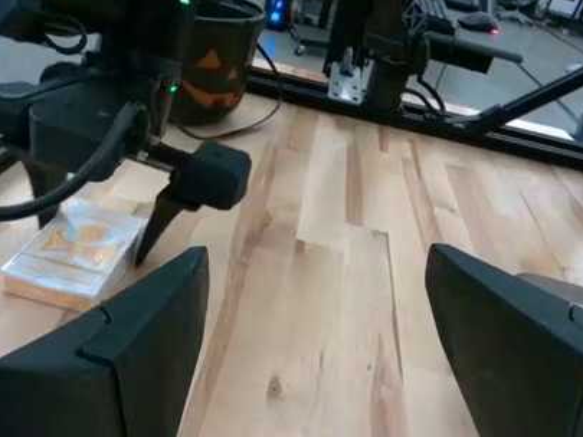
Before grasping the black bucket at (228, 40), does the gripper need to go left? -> yes
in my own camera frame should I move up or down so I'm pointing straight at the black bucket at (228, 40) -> up
